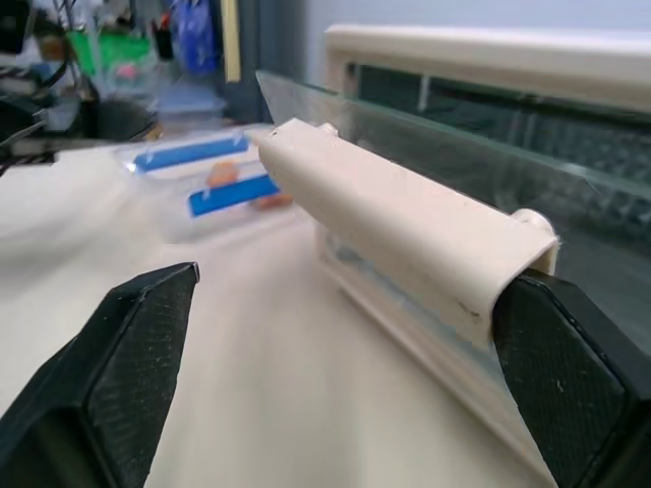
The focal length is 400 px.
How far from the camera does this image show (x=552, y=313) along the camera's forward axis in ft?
0.23

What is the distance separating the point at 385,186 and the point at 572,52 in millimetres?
85

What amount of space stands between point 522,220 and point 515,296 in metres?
0.02

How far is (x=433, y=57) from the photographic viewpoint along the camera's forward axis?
181 millimetres

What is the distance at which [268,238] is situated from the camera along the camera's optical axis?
0.40 metres

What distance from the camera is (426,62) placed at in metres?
0.19

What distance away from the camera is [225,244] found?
15.26 inches

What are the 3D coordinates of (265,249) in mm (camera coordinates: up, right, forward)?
(-6, -51, 379)

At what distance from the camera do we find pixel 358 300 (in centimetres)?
27.8

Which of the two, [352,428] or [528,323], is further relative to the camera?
[352,428]

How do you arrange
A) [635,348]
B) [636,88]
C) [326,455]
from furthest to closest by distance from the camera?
1. [326,455]
2. [636,88]
3. [635,348]

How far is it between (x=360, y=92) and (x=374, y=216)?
0.17 meters

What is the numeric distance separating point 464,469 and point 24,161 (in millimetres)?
319

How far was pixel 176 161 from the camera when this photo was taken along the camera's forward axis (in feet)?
1.52

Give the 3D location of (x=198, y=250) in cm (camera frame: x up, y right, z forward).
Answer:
(-0.7, -11.4, 37.8)

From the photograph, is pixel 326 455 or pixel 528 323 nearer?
pixel 528 323

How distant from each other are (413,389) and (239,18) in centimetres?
103.2

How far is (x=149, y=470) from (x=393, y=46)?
20.0 centimetres

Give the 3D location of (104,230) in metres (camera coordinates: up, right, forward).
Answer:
(0.013, -0.224, 0.414)

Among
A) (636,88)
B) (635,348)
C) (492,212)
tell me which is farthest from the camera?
(636,88)

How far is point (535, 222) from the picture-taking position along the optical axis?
0.09 meters

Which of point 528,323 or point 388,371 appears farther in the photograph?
point 388,371

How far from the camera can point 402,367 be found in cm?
24.9
